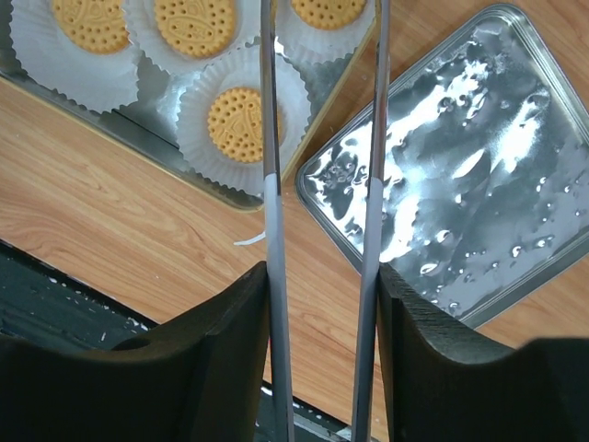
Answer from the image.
| forward reach from the jaw tips to the cookie seen at (90, 20) (cm) | 16.1 |
| the white paper cup seen at (231, 73) left-right offset from the jaws (cm) | left by 6.3 |
| the white paper cup seen at (231, 73) forward separation from fingertips along the gripper's pointing direction (cm) | 14.8 |
| the tray seen at (511, 193) separation from fingertips (cm) | 19.6 |
| the cookie seen at (90, 20) L/R of the jaws | left |
